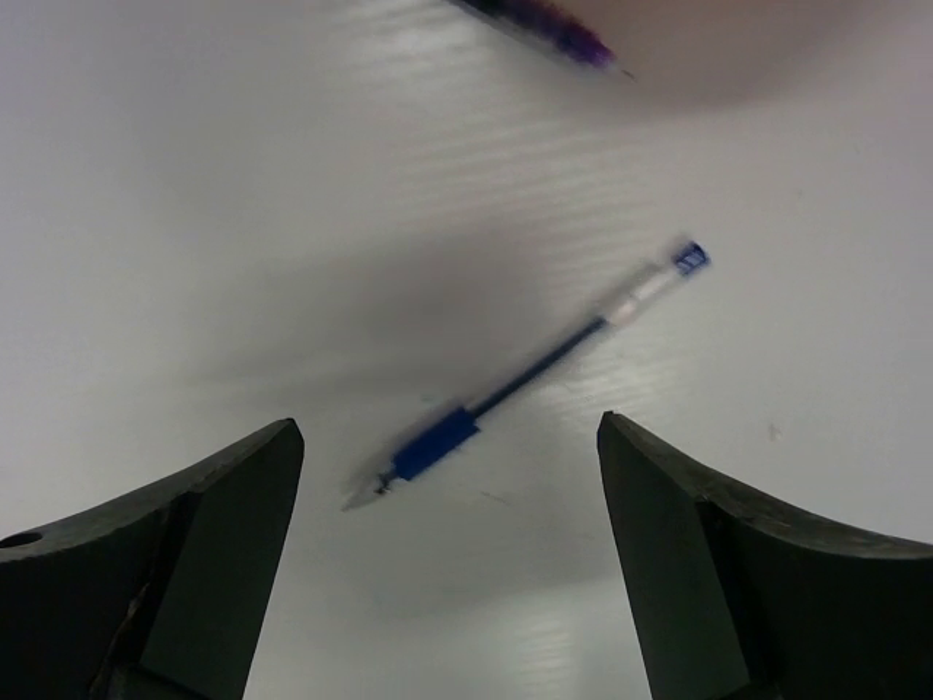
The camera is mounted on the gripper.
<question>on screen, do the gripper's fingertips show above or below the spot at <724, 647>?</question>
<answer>Above</answer>
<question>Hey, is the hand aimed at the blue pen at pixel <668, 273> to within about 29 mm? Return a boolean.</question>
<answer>False</answer>
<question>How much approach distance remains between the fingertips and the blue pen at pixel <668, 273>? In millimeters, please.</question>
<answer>50 mm</answer>
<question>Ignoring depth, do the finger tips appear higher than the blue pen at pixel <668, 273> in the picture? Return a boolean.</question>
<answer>False</answer>
